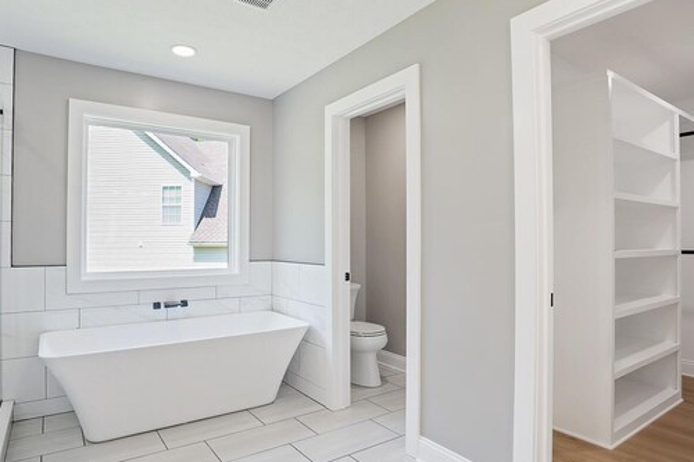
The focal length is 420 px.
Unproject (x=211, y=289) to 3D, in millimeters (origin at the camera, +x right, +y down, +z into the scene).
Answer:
(-1132, 487, 3478)

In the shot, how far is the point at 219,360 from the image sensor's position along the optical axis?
8.94 ft

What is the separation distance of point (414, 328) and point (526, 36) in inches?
59.5

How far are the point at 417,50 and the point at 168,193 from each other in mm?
2250

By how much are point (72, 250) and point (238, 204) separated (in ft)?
4.26

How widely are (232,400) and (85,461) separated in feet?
2.96

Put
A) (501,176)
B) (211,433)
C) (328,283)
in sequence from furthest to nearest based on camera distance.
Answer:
(328,283)
(211,433)
(501,176)

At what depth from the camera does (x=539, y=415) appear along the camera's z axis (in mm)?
1822

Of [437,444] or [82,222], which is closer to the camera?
[437,444]

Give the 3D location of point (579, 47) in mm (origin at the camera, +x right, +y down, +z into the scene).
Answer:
(1528, -1208, 2896)

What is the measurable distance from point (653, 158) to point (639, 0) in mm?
2187

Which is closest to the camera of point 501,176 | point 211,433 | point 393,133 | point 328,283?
point 501,176

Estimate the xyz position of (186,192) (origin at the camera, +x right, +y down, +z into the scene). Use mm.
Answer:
(-1366, -327, 3544)

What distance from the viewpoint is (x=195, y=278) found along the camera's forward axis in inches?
134

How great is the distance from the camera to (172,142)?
3474 mm

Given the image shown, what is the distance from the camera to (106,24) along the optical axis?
2459 mm

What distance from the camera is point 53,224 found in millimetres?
2876

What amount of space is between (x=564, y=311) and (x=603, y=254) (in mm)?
422

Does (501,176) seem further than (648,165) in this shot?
No

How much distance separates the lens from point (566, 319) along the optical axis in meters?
2.72

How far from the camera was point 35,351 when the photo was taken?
2.76 m

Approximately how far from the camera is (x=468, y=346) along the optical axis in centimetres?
211

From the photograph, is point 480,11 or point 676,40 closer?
point 480,11
